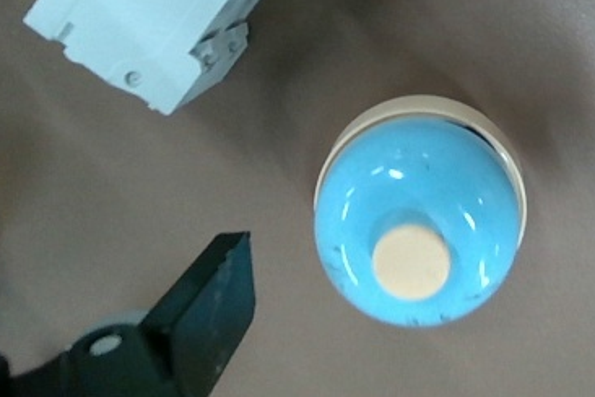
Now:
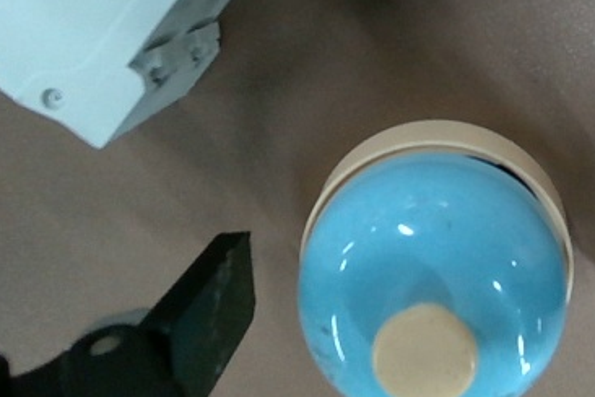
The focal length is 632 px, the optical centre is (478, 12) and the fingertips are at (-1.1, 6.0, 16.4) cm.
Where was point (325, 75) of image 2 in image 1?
[331, 61]
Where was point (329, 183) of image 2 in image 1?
[337, 143]
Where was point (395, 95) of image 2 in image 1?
[386, 75]
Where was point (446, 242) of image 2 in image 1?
[428, 182]
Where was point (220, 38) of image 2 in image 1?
[248, 35]
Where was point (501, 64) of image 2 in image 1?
[467, 50]
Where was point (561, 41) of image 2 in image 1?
[513, 31]
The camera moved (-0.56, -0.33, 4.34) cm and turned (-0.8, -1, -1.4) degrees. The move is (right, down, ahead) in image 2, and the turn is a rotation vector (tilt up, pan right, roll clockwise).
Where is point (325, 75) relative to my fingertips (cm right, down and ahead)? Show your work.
Same point in image 1: (331, 61)
Lens distortion: small
With the camera's turn undone = (331, 61) rotated by (0.8, 1, 1.4) degrees = (342, 49)
Parallax in y = 49 - 75 = -26 px
Pixels from centre = 49 - 12 = 37 px
Depth = (focal length * move down - pixels from centre * move ahead) / parallax = (632 * (-0.33) - 37 * 4.34) / (-26) = (-208.56 - 160.58) / (-26) = -369.14 / (-26) = 14.2 cm
Right of the camera = (x - centre x) * depth / focal length = (325 - 478) * 14.2 / 632 = -3.4 cm
Down from the camera = (y - centre y) * depth / focal length = (75 - 12) * 14.2 / 632 = 1.4 cm
From the fingertips = (right, down, depth) - fingertips = (-3.4, 1.4, 14.2) - (-1.1, 6.0, 16.4) = (-2.3, -4.6, -2.2) cm
Is that point where the fingertips would close? no
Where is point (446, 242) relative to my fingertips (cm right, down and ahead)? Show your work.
Same point in image 1: (428, 182)
Lens distortion: small
With the camera's turn undone = (428, 182) rotated by (0.8, 1, 1.4) degrees = (435, 171)
Parallax in y = 171 - 242 = -71 px
Pixels from centre = 171 - 12 = 159 px
Depth = (focal length * move down - pixels from centre * move ahead) / parallax = (632 * (-0.33) - 159 * 4.34) / (-71) = (-208.56 - 690.06) / (-71) = -898.62 / (-71) = 12.7 cm
Right of the camera = (x - centre x) * depth / focal length = (446 - 478) * 12.7 / 632 = -0.6 cm
Down from the camera = (y - centre y) * depth / focal length = (242 - 12) * 12.7 / 632 = 4.6 cm
From the fingertips = (right, down, depth) - fingertips = (-0.6, 4.6, 12.7) - (-1.1, 6.0, 16.4) = (0.5, -1.4, -3.7) cm
Is that point where the fingertips would close? maybe
